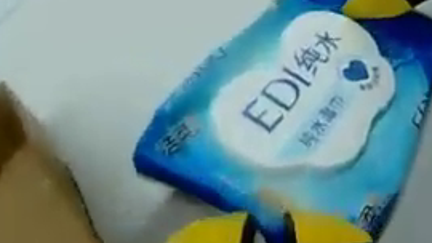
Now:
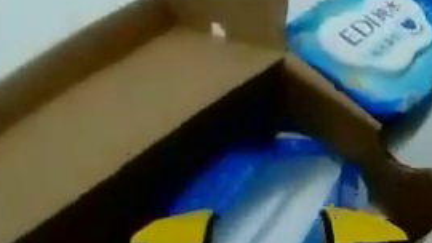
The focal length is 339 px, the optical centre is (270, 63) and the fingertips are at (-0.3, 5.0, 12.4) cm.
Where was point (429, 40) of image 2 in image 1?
[390, 94]
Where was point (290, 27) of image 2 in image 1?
[161, 116]
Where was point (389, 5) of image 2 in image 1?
[322, 40]
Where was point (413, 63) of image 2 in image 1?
[368, 142]
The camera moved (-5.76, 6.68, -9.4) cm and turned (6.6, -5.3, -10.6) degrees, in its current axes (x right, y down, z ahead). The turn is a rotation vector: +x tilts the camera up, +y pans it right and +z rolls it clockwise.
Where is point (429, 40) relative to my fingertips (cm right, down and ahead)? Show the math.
In image 1: (390, 94)
Lens distortion: significant, but it mostly cancels in the depth
Corrected for the turn = (390, 94) rotated by (-6.6, 5.3, 10.6) degrees = (417, 162)
Disparity in y = 162 - 40 = 122 px
Pixels from centre = 162 - 63 = 99 px
Depth = (focal length * move down - pixels from centre * move ahead) / disparity = (339 * 6.68 - 99 * (-9.4)) / 122 = (2264.52 - (-930.6)) / 122 = 3195.12 / 122 = 26.2 cm
Right of the camera: about 13.4 cm
Down from the camera: about -1.9 cm
Offset = (right, down, depth) - fingertips = (13.4, -1.9, 26.2) - (-0.3, 5.0, 12.4) = (13.7, -6.9, 13.8) cm
Between the fingers? no
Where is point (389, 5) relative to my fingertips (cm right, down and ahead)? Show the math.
In image 1: (322, 40)
Lens distortion: small
Corrected for the turn = (322, 40) rotated by (-6.6, 5.3, 10.6) degrees = (354, 92)
Disparity in y = 92 - 5 = 87 px
Pixels from centre = 92 - 63 = 29 px
Depth = (focal length * move down - pixels from centre * move ahead) / disparity = (339 * 6.68 - 29 * (-9.4)) / 87 = (2264.52 - (-272.6)) / 87 = 2537.12 / 87 = 29.2 cm
Right of the camera: about 10.8 cm
Down from the camera: about -5.2 cm
Offset = (right, down, depth) - fingertips = (10.8, -5.2, 29.2) - (-0.3, 5.0, 12.4) = (11.1, -10.2, 16.8) cm
Between the fingers? no
